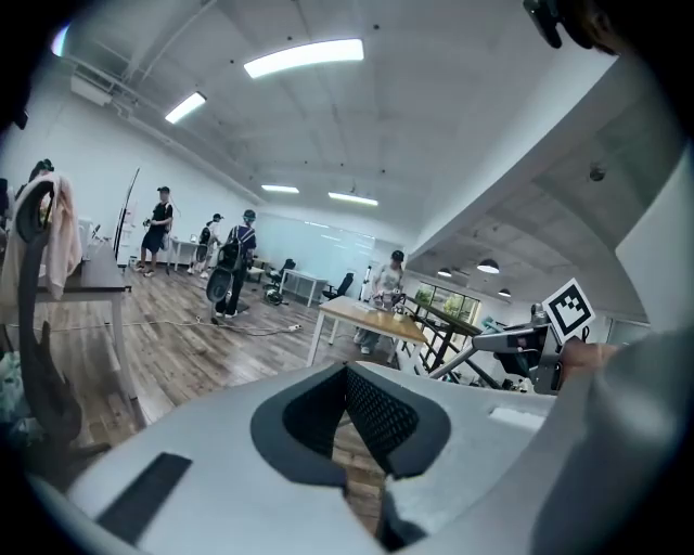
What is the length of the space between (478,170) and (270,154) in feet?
16.184

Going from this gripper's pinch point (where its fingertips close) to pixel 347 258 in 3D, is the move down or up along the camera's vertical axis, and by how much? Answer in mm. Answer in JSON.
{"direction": "up", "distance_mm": 675}

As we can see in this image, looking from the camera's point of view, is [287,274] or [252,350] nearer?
[252,350]

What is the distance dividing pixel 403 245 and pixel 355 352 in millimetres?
3494

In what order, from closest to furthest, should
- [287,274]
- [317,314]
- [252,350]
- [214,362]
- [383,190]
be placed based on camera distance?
[214,362] → [252,350] → [317,314] → [383,190] → [287,274]

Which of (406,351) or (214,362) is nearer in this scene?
(214,362)

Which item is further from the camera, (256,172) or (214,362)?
(256,172)

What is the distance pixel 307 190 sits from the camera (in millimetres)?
5323

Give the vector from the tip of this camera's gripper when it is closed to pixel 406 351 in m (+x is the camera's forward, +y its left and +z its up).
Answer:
(2.367, -0.993, -1.150)

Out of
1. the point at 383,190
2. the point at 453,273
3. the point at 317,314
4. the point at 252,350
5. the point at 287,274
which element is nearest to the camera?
the point at 252,350

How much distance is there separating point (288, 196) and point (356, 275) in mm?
3851

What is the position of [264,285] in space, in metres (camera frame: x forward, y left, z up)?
(4.718, 2.485, -0.209)

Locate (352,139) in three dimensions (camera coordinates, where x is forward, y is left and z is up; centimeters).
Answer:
(276.0, -15.8, 286.8)

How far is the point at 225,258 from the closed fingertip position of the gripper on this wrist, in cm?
248.9

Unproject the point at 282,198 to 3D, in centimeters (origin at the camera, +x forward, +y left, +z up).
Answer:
(552.7, 233.2, 298.0)

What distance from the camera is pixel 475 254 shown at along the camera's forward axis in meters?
4.951

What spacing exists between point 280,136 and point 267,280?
4249 mm

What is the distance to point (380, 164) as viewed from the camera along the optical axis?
10.833ft

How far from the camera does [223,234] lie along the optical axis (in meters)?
4.475

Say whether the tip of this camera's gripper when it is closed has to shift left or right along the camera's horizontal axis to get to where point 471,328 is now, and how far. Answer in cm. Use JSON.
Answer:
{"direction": "right", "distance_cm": 92.6}

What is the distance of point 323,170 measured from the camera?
4.124 metres

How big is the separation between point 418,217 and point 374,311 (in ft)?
13.444

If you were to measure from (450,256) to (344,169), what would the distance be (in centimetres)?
503.2

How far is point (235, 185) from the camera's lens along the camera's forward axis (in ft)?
13.531

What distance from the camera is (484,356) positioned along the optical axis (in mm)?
5297

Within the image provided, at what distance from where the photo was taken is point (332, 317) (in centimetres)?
146.0

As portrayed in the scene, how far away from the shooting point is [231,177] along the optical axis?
12.181 feet
